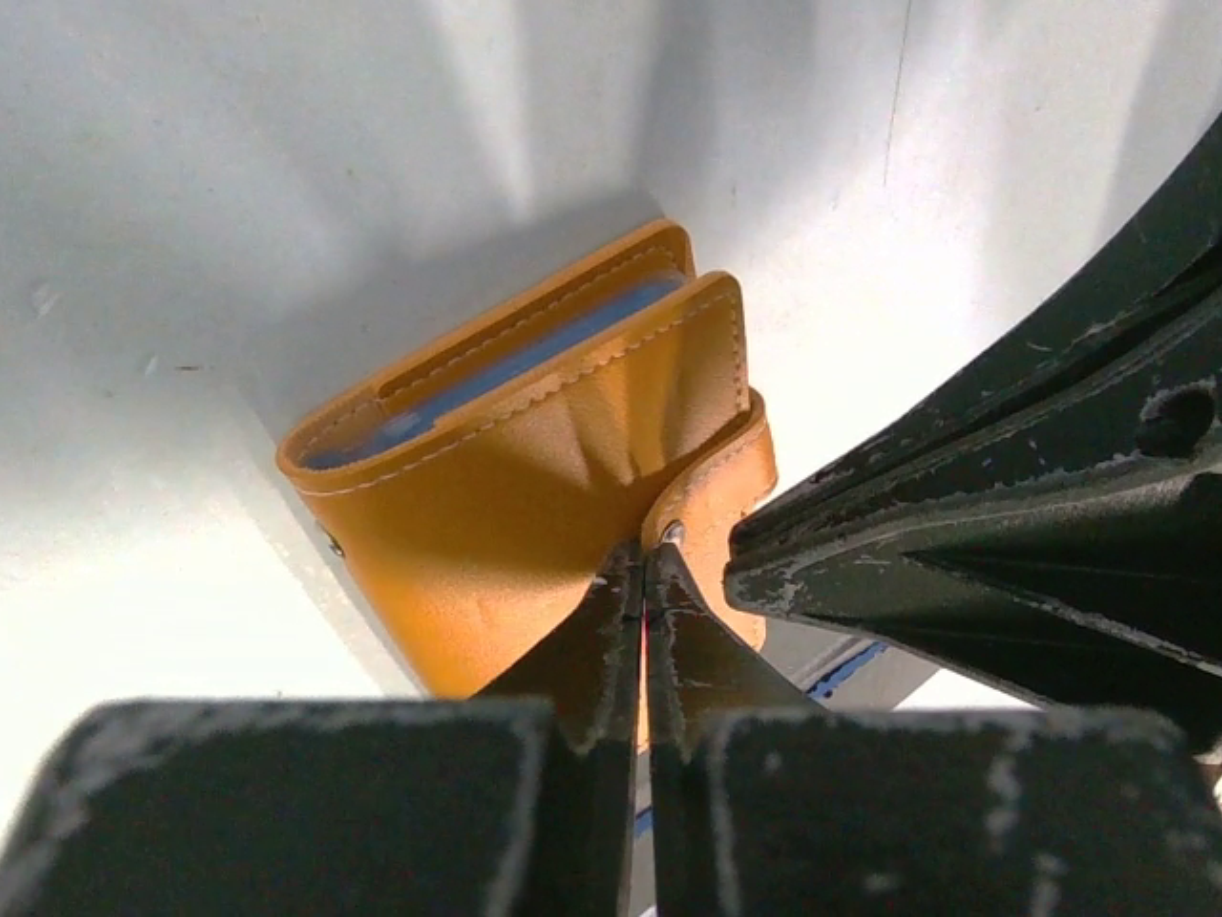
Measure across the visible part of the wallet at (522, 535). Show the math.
Actual span ~ 8.0 cm
Edges: (377, 616), (763, 401)
Span in pixels = sqrt((763 - 377)**2 + (616 - 401)**2) = 442 px
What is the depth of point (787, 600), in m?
0.14
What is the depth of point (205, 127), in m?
0.09
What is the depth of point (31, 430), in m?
0.10
